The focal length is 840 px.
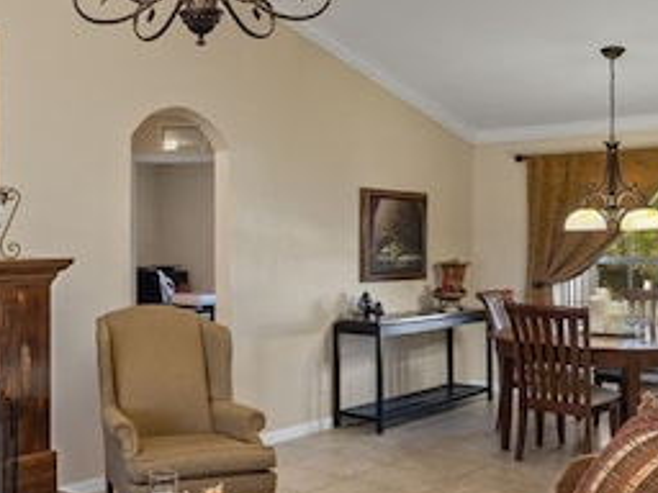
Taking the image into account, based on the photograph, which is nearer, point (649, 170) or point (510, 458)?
point (510, 458)

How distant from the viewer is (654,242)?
302 inches

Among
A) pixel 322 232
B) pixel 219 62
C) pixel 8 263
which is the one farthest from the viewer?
pixel 322 232

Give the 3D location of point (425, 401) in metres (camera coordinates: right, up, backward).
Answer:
(0.70, -1.22, -6.89)

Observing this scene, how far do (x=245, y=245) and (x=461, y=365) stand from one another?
3.31 m

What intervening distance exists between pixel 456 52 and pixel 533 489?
2.99 meters

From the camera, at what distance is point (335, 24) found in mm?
5888

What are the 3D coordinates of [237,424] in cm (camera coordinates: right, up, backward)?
(-45, -86, -404)

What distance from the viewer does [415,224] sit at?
726 cm

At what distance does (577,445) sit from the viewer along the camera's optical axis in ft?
20.1

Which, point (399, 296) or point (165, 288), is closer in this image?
point (399, 296)

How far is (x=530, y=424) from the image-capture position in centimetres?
679

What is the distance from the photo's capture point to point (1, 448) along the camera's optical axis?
3.58m

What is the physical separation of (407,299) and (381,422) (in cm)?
140

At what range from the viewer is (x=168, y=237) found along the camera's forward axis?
9.86 m

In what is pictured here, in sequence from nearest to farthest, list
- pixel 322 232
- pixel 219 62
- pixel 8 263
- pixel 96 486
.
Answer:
1. pixel 8 263
2. pixel 96 486
3. pixel 219 62
4. pixel 322 232

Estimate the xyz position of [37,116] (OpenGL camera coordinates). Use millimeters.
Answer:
(-1474, 660, -4047)

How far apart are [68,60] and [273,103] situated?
68.7 inches

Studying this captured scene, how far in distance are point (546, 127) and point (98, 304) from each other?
188 inches

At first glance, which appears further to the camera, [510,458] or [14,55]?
[510,458]

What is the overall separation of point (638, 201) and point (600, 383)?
187 cm

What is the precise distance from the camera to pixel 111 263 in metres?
4.44

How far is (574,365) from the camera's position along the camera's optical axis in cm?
554
